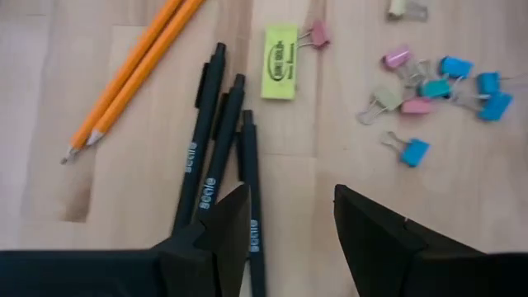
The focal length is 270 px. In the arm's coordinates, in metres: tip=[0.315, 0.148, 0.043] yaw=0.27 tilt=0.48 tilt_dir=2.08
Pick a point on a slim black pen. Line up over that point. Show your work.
Slim black pen: pixel (246, 141)
Going straight down, the gripper lands at: (293, 190)
Offset right in the image: about -0.027 m
Offset up in the image: about 0.029 m
Image right, in the arm's axes = (cos(yaw), sin(yaw)) = (cos(0.27), sin(0.27)) = (0.964, 0.267)
Image up, in the arm's axes = (-sin(yaw), cos(yaw)) = (-0.267, 0.964)
Move = offset right * image right + offset up * image up = -0.027 * (0.964, 0.267) + 0.029 * (-0.267, 0.964) = (-0.034, 0.021) m
Goal = tip + move = (0.315, 0.148) + (-0.034, 0.021) = (0.281, 0.169) m
Length of the move = sqrt((-0.034)^2 + 0.021^2) = 0.040 m
Lined up before moving (within 0.02 m)? 0.040 >= 0.02, so no
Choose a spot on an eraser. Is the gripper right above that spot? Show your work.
Eraser: pixel (279, 73)
Going straight down, the gripper lands at: (293, 190)
Offset right in the image: about -0.008 m
Offset up in the image: about 0.073 m
Image right, in the arm's axes = (cos(yaw), sin(yaw)) = (cos(0.27), sin(0.27)) = (0.964, 0.267)
Image up, in the arm's axes = (-sin(yaw), cos(yaw)) = (-0.267, 0.964)
Move = offset right * image right + offset up * image up = -0.008 * (0.964, 0.267) + 0.073 * (-0.267, 0.964) = (-0.027, 0.068) m
Goal = tip + move = (0.315, 0.148) + (-0.027, 0.068) = (0.288, 0.216) m
Length of the move = sqrt((-0.027)^2 + 0.068^2) = 0.073 m
Lined up (within 0.02 m)? 0.073 >= 0.02, so no
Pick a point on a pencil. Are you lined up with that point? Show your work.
Pencil: pixel (151, 33)
Going straight down, the gripper lands at: (293, 190)
Offset right in the image: about -0.090 m
Offset up in the image: about 0.101 m
Image right, in the arm's axes = (cos(yaw), sin(yaw)) = (cos(0.27), sin(0.27)) = (0.964, 0.267)
Image up, in the arm's axes = (-sin(yaw), cos(yaw)) = (-0.267, 0.964)
Move = offset right * image right + offset up * image up = -0.090 * (0.964, 0.267) + 0.101 * (-0.267, 0.964) = (-0.114, 0.073) m
Goal = tip + move = (0.315, 0.148) + (-0.114, 0.073) = (0.201, 0.221) m
Length of the move = sqrt((-0.114)^2 + 0.073^2) = 0.135 m
Lined up (within 0.02 m)? 0.135 >= 0.02, so no
